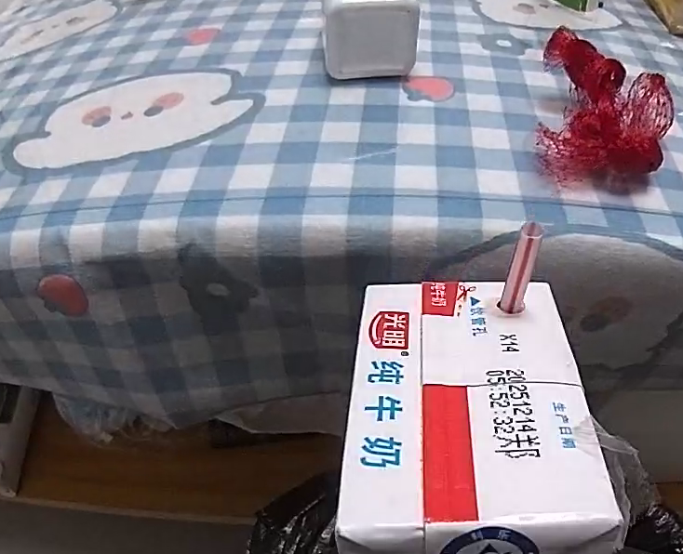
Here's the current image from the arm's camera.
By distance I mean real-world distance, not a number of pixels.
From the spot at pixel (590, 375) to the spot at pixel (482, 6) it is 23.6 centimeters.
The distance from the camera to the spot at pixel (218, 183) is 20.6 centimeters.
The nearer to the camera, of the spot at pixel (482, 6) and the spot at pixel (590, 375), is the spot at pixel (590, 375).
Relative to the camera, the spot at pixel (12, 545) sits at a depth of 55.7 centimeters.
The real-world distance between the spot at pixel (218, 183) and the spot at pixel (611, 72) is approximately 16.1 centimeters.
